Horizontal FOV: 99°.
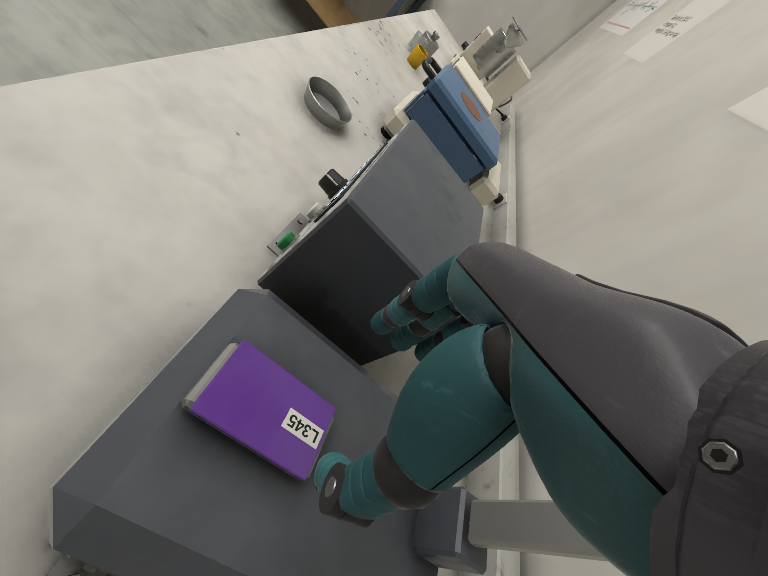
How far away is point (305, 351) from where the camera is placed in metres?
0.28

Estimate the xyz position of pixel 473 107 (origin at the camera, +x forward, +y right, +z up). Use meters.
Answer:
(0.787, 0.214, 0.432)

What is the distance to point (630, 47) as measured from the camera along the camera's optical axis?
145.1cm

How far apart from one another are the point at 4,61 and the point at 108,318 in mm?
1457

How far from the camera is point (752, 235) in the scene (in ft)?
1.69

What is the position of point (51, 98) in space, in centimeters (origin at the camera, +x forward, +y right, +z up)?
(31.7, -32.0, 18.3)

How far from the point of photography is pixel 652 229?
0.66 m

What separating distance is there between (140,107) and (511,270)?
0.47m

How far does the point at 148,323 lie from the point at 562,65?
2643mm

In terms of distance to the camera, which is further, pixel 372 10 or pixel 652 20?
pixel 372 10

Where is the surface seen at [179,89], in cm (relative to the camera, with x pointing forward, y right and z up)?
(42.6, -26.5, 25.7)

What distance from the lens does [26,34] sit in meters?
1.13

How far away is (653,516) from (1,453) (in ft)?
1.11

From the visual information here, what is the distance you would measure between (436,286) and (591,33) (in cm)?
287.3

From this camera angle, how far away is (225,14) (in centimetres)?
192.6

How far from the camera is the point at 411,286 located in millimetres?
165

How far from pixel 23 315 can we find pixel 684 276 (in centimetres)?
82.7

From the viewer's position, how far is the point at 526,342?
0.07 metres

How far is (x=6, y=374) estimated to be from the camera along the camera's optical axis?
22.8 centimetres

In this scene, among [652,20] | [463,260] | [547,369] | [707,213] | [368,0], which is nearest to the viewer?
[547,369]

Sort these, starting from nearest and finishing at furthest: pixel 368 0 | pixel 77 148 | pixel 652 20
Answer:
pixel 77 148 → pixel 652 20 → pixel 368 0

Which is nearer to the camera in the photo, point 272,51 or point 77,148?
point 77,148

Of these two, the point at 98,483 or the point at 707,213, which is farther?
the point at 707,213
